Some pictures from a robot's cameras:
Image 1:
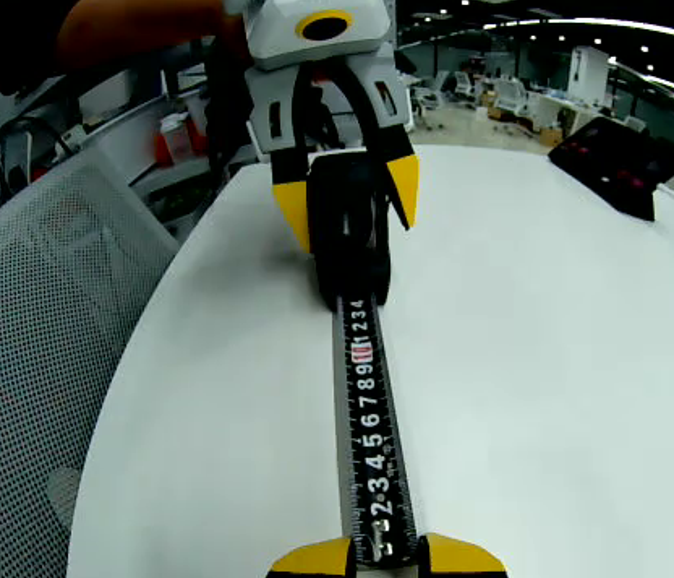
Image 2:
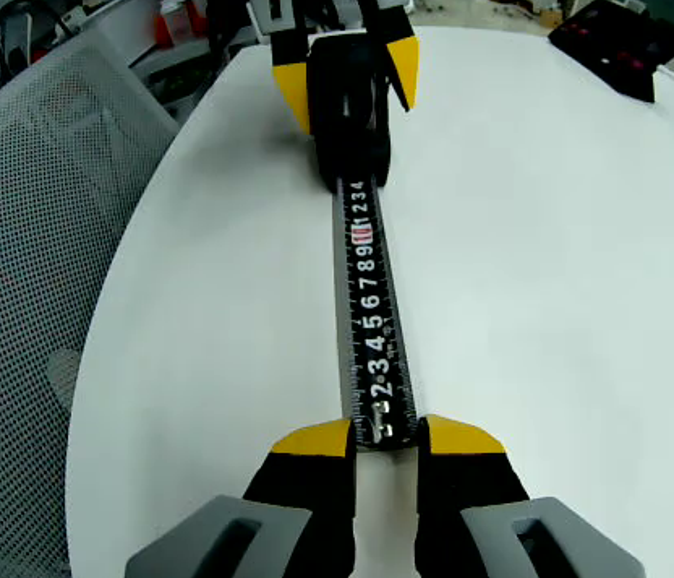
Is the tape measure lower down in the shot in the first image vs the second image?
yes
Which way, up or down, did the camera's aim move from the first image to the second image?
down
